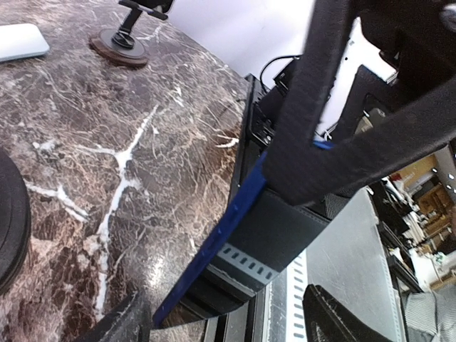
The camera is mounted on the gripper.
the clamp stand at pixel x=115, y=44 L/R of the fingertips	left
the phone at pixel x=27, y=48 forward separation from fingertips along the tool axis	14.8 centimeters
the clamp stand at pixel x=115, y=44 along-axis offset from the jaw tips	25.3 centimeters
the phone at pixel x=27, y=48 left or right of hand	left
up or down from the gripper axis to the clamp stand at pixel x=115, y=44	up
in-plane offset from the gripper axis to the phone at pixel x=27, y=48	left by 20.6 centimeters; up by 13.4 centimeters
